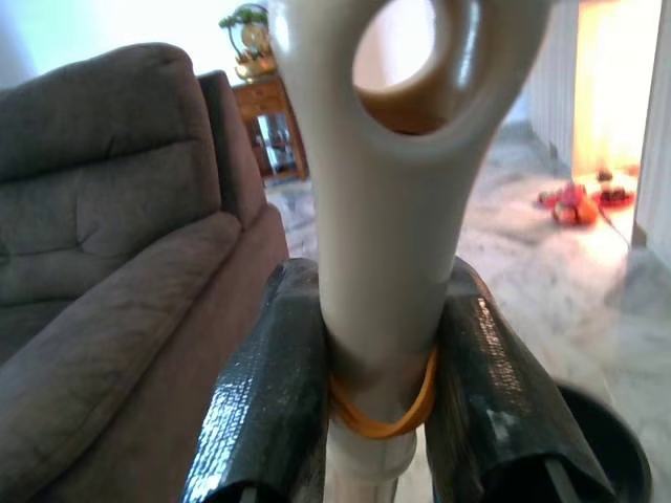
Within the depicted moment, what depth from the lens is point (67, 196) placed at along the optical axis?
3.217ft

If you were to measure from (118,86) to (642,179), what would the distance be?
4.823ft

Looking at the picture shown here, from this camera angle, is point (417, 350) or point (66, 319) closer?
point (417, 350)

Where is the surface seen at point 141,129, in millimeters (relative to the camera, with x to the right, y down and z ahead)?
(-435, -264, 925)

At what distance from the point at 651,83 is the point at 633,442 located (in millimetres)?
1077

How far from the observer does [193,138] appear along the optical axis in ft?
3.115

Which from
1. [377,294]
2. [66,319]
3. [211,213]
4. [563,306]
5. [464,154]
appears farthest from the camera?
[563,306]

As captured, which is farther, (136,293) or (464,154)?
(136,293)

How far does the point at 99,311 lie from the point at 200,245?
0.741ft

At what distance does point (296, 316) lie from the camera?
0.070 meters

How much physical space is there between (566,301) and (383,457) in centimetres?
134.4

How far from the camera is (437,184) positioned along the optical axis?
82 millimetres

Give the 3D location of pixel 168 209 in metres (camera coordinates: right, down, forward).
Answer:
(-0.382, -0.091, 0.941)

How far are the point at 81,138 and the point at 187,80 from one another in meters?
0.270

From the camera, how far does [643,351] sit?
103.4 cm

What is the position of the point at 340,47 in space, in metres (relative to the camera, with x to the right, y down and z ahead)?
(0.000, -0.035, 0.073)

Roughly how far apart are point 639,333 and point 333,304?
4.224 ft

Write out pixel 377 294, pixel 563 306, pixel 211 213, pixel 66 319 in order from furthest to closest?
pixel 563 306, pixel 211 213, pixel 66 319, pixel 377 294

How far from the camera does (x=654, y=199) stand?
1.255 m

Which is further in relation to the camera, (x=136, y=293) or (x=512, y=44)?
(x=136, y=293)

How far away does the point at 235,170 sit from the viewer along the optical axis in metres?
1.055

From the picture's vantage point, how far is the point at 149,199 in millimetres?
935

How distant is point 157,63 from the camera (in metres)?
0.911
